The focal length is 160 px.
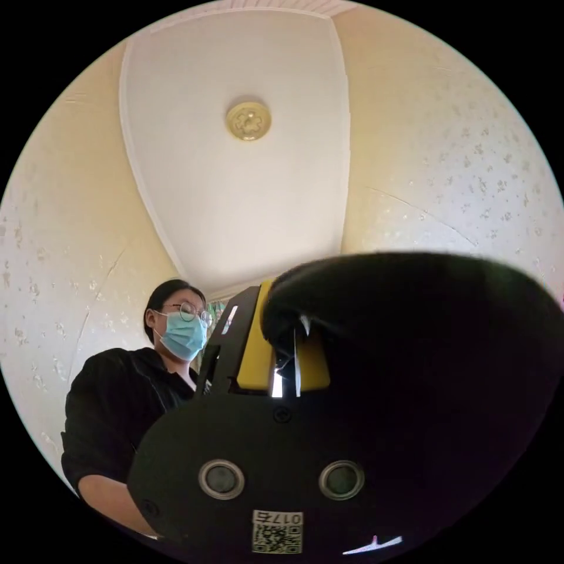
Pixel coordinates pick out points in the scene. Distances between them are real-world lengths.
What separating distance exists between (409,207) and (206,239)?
204.5 cm

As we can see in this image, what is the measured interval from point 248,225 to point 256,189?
16.00 inches

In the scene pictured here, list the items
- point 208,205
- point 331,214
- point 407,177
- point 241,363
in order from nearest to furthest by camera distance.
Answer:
point 241,363
point 407,177
point 208,205
point 331,214

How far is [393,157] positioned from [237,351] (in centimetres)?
186.5

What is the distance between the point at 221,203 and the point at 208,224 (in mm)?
256

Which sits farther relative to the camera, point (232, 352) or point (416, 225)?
point (416, 225)

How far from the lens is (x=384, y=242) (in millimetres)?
1538

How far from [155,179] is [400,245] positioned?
2412 millimetres

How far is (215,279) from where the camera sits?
6.602 feet

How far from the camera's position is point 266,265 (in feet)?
7.05

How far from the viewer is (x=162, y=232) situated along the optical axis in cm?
137.4

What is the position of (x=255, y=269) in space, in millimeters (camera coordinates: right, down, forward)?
(-344, -222, 2134)

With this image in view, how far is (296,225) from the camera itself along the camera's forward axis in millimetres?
1915

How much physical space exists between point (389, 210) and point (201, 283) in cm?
233.0

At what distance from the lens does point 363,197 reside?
5.227ft

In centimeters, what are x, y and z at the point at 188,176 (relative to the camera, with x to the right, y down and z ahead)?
(-84.5, -100.0, 114.3)

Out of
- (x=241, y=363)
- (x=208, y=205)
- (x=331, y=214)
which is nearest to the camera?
(x=241, y=363)

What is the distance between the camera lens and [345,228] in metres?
2.15

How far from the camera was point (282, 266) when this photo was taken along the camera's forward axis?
224.7 cm

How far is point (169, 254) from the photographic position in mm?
1546

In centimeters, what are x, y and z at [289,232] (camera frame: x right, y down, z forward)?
(10.0, -67.0, 194.8)

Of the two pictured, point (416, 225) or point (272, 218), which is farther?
point (272, 218)

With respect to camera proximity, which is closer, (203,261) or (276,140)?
(276,140)
